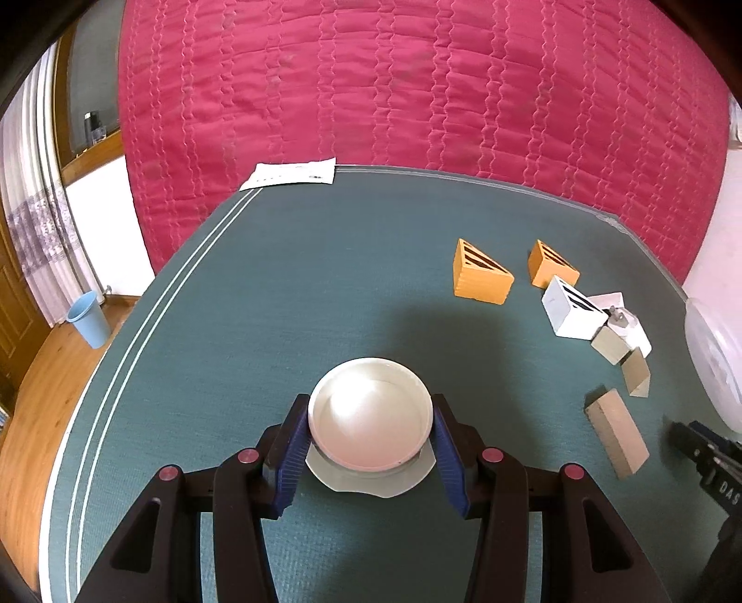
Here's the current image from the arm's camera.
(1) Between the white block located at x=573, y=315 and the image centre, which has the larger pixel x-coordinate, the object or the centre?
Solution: the object
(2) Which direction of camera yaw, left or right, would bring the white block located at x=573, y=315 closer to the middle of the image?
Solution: right
